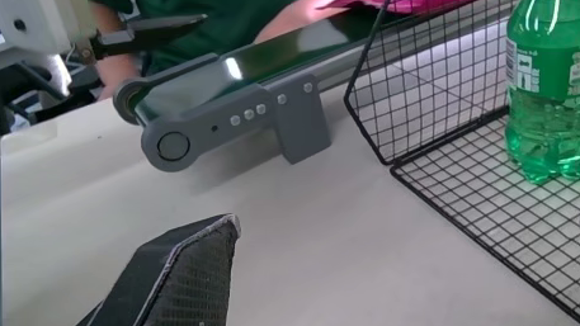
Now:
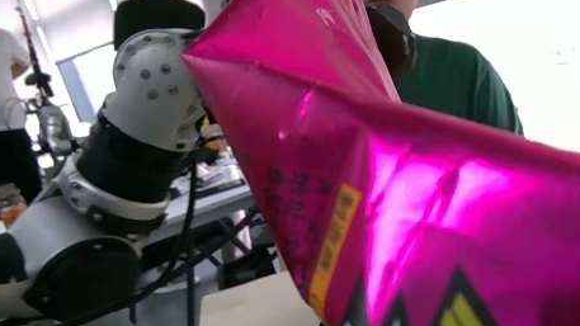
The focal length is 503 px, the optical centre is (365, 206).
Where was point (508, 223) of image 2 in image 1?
moved
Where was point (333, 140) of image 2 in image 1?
moved
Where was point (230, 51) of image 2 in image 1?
moved
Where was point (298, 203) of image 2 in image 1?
moved
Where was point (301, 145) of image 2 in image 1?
moved
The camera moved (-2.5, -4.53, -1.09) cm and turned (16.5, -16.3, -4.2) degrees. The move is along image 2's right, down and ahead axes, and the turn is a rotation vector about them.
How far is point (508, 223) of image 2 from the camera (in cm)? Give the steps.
Match in image 1: it moved, so can't triangulate
Depth by eye ≈ 5.4 cm
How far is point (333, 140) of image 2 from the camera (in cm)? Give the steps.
Match in image 1: it moved, so can't triangulate
Depth by eye ≈ 7.6 cm
